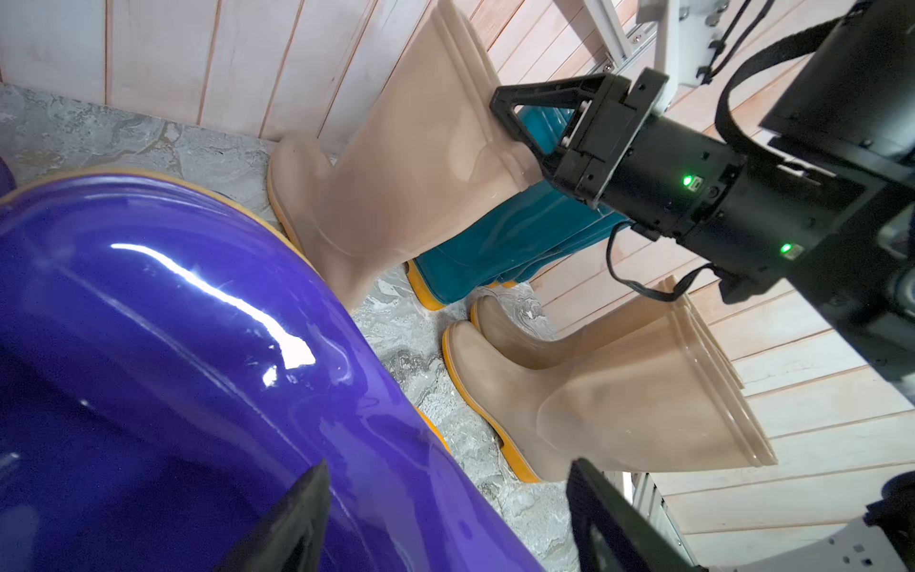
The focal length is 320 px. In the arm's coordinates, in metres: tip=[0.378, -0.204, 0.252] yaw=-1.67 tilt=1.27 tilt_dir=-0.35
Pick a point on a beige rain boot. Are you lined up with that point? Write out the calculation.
Beige rain boot: at (640, 406)
Where the gripper would land if lowered vertically: (248, 540)
Offset right in the image ≈ 0.293 m
Offset up in the image ≈ 0.111 m
Image right, in the arm's axes = (cos(yaw), sin(yaw)) = (cos(-1.67), sin(-1.67)) = (-0.099, -0.995)
Image up, in the arm's axes = (-sin(yaw), cos(yaw)) = (0.995, -0.099)
Move = offset right × image right + offset up × image up = 0.293 × (-0.099, -0.995) + 0.111 × (0.995, -0.099) = (0.081, -0.303) m
Goal = tip + move = (0.378, -0.204) + (0.081, -0.303) = (0.459, -0.507) m
Length of the move = √(0.081² + (-0.303)²) = 0.314 m
Lined up (within 0.02 m)? 0.314 ≥ 0.02, so no
